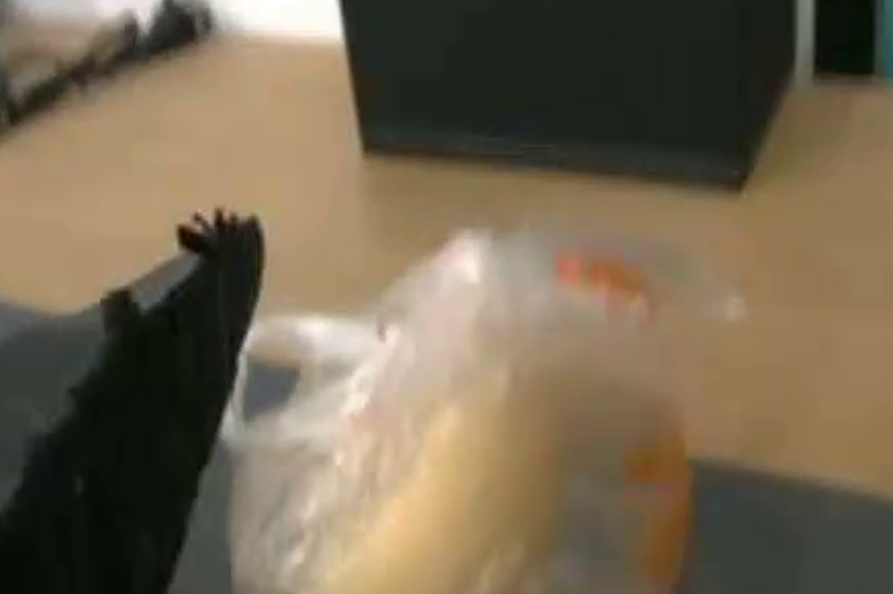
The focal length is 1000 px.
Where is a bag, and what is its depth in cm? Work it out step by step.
Pixel: (468, 529)
Opposite edges: (232, 498), (680, 579)
Size in pixels = sqrt((680 - 232)^2 + (579 - 498)^2) = 455 px
Actual size ≈ 10.6 cm
Depth = focal length * actual size / size in pixels = 1000 * 10.6 / 455 = 23.3 cm
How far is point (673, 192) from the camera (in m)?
0.452
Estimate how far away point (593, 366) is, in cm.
22.6
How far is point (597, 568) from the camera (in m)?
0.227
